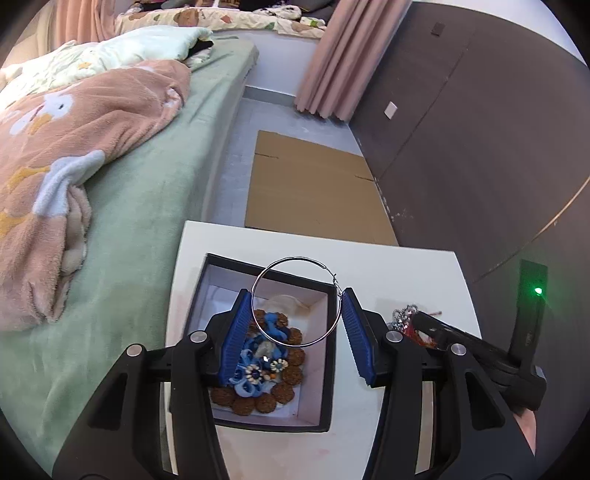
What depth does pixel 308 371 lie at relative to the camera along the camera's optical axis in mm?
168

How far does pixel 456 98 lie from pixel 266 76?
1215mm

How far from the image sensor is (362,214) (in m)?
1.030

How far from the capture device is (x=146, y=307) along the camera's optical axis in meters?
0.173

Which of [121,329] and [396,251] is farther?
[396,251]

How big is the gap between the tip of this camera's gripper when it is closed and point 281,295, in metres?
0.072

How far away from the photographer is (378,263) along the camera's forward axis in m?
0.286

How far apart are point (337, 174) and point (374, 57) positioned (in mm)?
893

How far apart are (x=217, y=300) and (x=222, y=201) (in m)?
0.699

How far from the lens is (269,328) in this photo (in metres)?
0.174

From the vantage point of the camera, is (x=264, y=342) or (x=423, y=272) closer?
(x=264, y=342)

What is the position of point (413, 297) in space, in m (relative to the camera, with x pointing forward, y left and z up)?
(0.272, -0.161, -0.082)

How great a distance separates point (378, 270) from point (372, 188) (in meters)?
1.004

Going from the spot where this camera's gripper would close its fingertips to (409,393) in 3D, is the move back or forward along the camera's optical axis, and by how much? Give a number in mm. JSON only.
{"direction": "back", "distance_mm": 83}

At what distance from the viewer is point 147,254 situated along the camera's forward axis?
200mm

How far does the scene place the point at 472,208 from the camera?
0.615m

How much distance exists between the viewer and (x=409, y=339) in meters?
0.072

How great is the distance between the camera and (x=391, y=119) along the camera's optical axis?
3.576 ft

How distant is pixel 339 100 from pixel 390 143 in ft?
1.877

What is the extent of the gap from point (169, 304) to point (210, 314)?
0.049m

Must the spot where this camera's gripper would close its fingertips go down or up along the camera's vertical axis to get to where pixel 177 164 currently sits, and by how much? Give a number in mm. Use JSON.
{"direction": "up", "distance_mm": 140}

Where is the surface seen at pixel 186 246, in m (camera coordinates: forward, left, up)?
(0.216, 0.113, -0.010)

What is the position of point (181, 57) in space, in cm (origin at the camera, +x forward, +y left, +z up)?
(42.6, 31.9, 50.3)

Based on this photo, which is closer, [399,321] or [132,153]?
[399,321]

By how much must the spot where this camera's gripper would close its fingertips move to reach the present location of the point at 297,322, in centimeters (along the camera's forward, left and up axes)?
(7.5, -0.3, -4.7)

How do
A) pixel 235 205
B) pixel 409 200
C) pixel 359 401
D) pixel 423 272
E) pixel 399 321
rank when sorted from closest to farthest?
pixel 359 401 < pixel 399 321 < pixel 423 272 < pixel 235 205 < pixel 409 200

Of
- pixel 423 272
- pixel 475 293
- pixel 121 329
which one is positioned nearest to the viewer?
pixel 121 329
